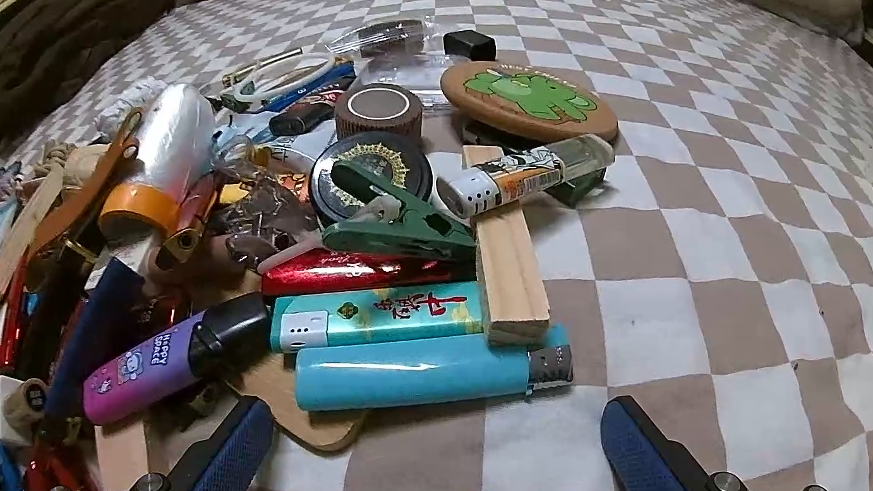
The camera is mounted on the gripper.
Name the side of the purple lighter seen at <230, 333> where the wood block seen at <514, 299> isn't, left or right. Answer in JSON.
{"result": "left"}
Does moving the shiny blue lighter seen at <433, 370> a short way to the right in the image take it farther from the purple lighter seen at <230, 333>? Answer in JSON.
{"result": "yes"}
